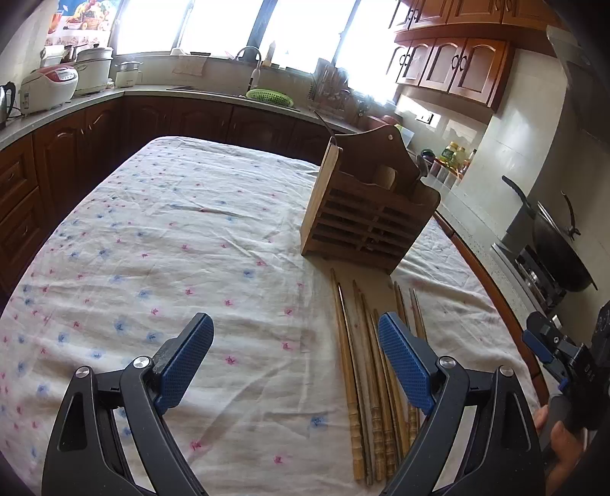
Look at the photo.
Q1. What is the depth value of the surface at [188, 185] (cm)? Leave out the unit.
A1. 34.1

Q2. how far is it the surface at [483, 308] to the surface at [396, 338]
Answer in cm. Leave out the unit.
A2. 40.9

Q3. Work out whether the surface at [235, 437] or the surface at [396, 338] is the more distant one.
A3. surface at [235, 437]

